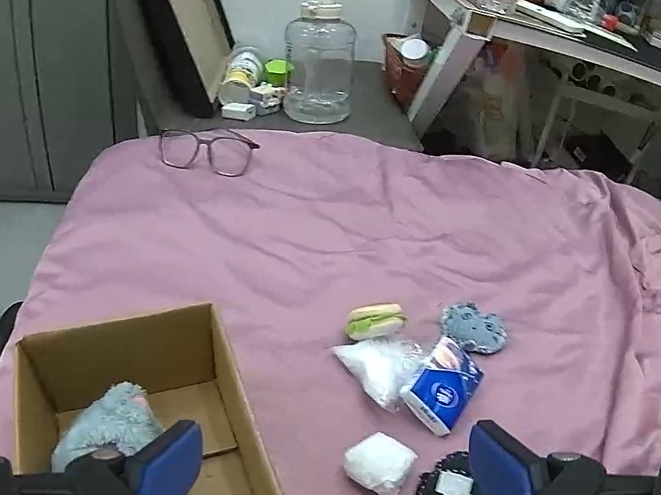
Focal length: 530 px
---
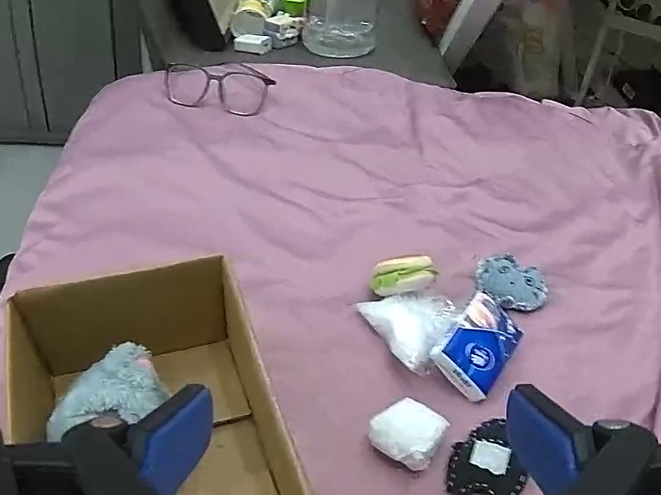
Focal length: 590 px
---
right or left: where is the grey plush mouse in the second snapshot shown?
Left.
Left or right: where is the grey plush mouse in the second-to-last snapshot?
Left.
